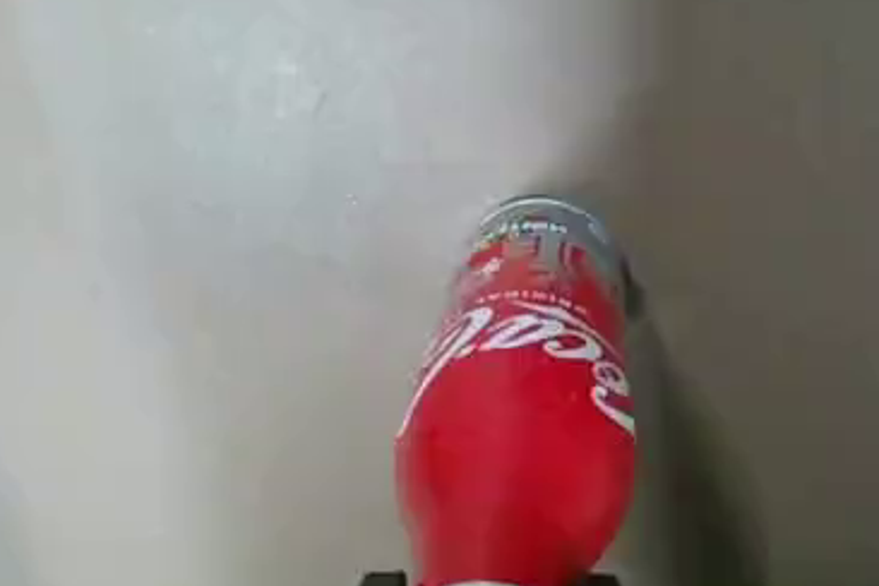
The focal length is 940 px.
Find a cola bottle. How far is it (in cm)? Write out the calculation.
Location: (512, 433)
Opposite edges: (401, 506), (624, 509)
Apparent span = √((624 − 401)² + (509 − 506)²) = 223 px
Actual span ≈ 4.3 cm
Depth = focal length × actual span / apparent span = 940 × 4.3 / 223 = 18.1 cm
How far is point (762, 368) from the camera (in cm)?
30.3
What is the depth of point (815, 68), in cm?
26.3
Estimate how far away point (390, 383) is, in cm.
32.0
